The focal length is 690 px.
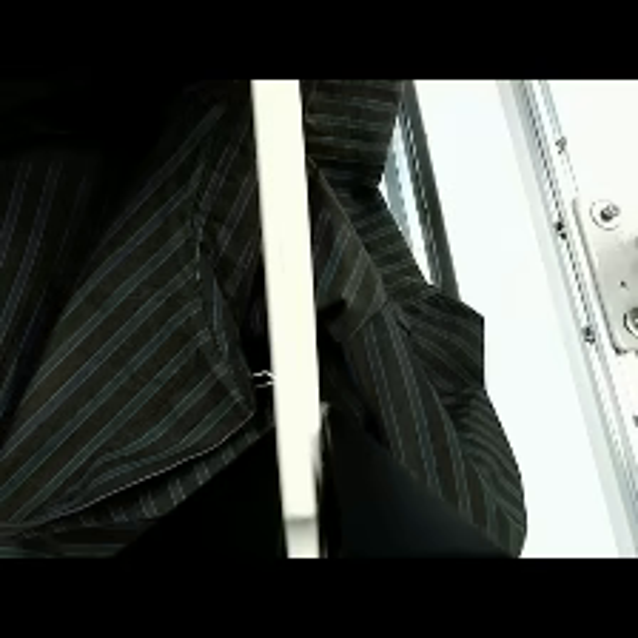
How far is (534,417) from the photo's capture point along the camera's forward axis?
370 millimetres

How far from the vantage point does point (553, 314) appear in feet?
1.30

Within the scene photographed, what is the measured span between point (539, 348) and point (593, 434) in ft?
0.18

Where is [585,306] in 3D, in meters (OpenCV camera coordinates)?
(0.167, -0.014, 0.397)

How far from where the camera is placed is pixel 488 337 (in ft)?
1.24

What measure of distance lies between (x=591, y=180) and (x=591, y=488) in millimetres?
192

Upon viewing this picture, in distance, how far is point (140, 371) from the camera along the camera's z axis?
0.770 feet

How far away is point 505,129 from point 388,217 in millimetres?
127

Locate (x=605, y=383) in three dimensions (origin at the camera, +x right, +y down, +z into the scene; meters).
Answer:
(0.173, 0.030, 0.384)

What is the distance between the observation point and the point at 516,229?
40.8cm

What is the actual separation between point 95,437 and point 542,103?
36.1 centimetres

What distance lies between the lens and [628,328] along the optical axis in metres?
0.39

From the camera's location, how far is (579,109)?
449 millimetres

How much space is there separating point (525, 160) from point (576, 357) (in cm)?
12.8

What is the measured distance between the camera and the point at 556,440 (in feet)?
1.21

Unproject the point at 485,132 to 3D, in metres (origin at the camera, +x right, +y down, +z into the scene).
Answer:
(0.117, -0.123, 0.426)

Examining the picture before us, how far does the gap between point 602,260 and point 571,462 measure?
0.12 m

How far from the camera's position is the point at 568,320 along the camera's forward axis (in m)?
0.40
